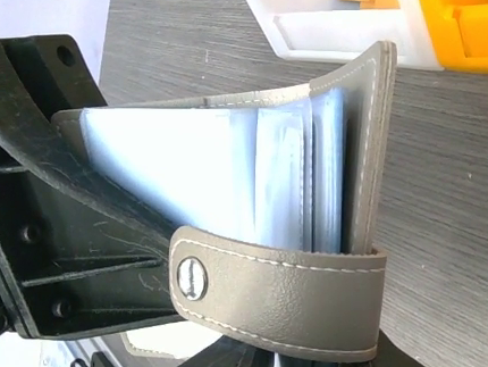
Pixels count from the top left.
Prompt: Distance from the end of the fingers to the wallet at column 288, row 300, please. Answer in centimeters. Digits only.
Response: 5.7

